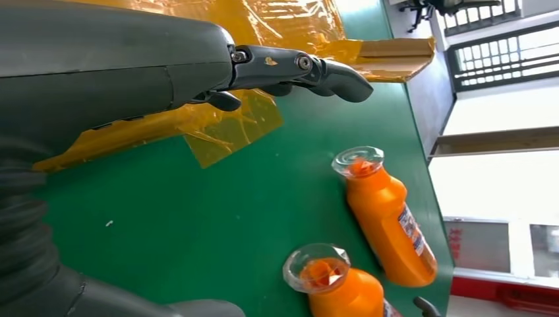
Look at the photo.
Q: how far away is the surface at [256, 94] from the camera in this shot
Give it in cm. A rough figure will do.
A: 29 cm
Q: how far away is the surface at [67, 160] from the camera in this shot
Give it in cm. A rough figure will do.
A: 16 cm
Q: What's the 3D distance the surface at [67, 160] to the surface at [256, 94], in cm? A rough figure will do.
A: 18 cm
